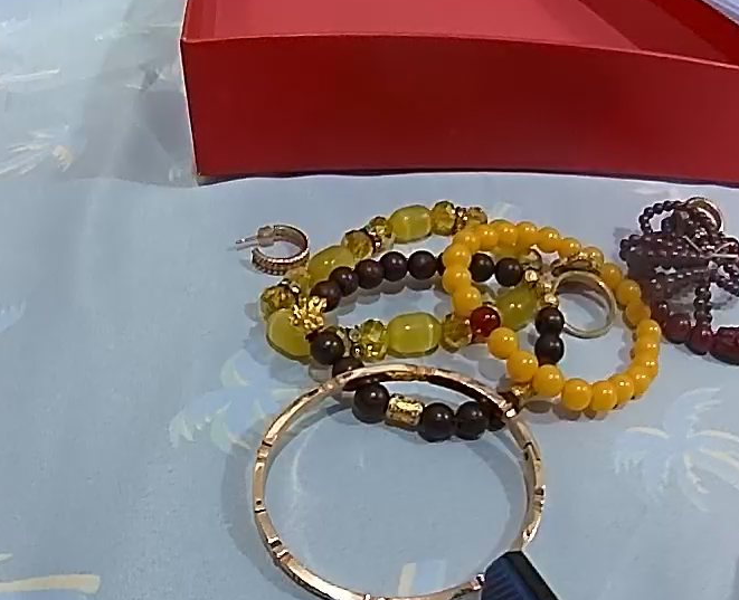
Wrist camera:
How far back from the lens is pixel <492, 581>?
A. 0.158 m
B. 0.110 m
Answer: B
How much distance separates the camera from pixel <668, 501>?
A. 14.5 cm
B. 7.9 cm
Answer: A
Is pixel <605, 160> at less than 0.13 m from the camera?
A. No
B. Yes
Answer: A
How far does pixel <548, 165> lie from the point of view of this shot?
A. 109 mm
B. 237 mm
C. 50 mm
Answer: B
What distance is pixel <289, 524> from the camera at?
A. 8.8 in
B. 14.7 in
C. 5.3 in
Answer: C
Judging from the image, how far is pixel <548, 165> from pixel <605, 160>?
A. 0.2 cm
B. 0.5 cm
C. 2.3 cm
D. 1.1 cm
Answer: C
